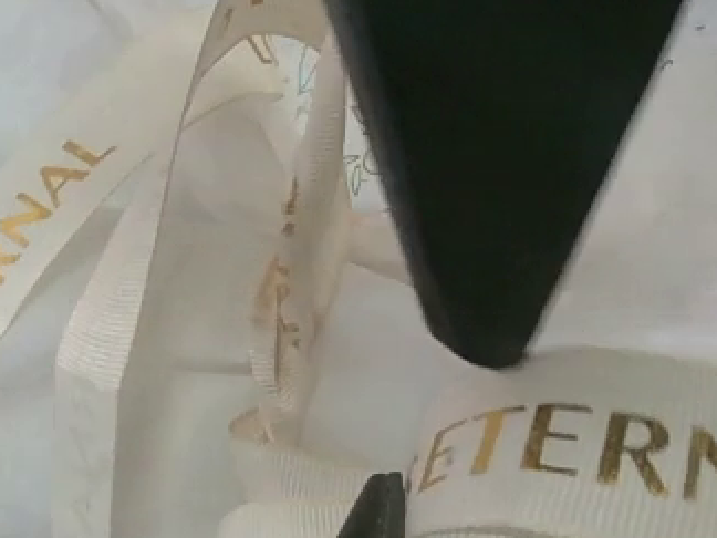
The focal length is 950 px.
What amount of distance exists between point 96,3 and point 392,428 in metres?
0.14

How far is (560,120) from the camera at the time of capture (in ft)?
0.35

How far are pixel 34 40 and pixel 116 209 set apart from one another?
84mm

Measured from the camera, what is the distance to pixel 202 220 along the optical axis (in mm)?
185

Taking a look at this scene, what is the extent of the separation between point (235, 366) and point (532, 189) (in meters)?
0.09

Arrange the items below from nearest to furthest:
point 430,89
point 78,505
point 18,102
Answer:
1. point 430,89
2. point 78,505
3. point 18,102

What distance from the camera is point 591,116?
0.11 m

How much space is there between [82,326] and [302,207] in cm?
4.5

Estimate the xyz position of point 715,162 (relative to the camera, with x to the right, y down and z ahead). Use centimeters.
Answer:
(6.0, -1.8, 15.9)

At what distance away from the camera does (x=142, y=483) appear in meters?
0.17

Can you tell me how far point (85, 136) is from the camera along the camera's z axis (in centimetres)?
19.7

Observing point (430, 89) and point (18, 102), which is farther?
point (18, 102)

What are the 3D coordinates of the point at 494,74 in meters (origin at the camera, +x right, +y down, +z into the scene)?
(0.014, -0.020, 0.101)

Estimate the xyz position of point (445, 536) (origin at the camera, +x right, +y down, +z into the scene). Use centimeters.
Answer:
(1.0, 3.0, 10.5)

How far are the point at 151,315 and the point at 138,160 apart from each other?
3.4 centimetres

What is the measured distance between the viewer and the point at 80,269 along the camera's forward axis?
19.0 cm

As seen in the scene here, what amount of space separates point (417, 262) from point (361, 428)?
0.234ft

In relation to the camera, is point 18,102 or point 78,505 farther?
point 18,102

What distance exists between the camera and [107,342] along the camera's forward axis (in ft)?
0.56

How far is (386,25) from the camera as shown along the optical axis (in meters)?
0.10

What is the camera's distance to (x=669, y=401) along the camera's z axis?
10.3 cm

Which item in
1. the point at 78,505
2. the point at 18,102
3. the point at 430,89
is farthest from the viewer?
the point at 18,102
